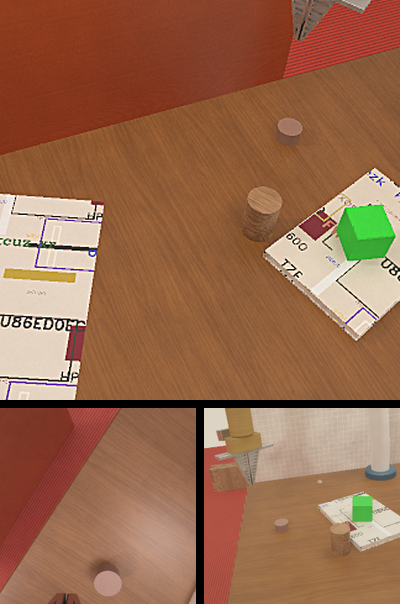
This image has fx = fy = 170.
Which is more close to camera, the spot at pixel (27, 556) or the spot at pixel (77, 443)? the spot at pixel (27, 556)
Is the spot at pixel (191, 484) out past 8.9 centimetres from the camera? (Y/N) Y
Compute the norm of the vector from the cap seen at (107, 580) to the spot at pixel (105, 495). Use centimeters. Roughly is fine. around 9 centimetres
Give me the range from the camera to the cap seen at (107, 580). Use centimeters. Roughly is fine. around 19 centimetres
